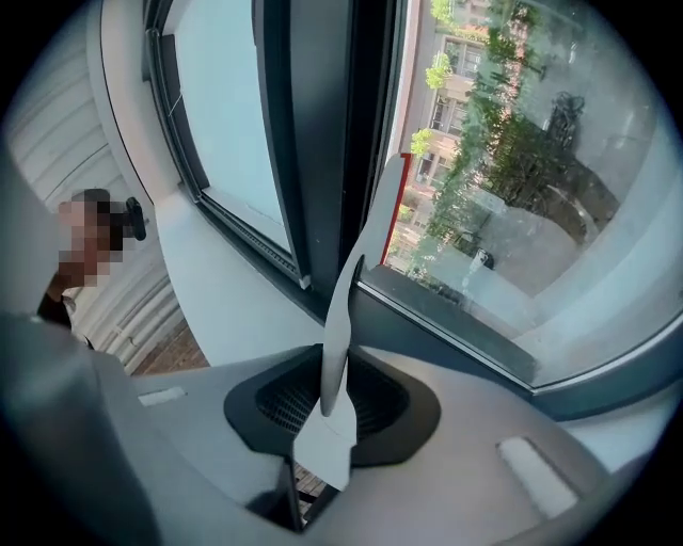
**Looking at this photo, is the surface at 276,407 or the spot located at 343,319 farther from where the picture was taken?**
spot located at 343,319

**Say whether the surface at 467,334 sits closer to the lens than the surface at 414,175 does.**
No

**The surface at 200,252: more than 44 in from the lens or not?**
No

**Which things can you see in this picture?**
I can see windows with dark frames, a pale tool with a red edge, a pale gripper with black parts, a person with a blurred face, and trees and a building outside.

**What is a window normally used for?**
A window lets in daylight and lets people see outside.

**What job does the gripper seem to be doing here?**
It seems to be wiping or cleaning a window with a pale, red-edged tool.

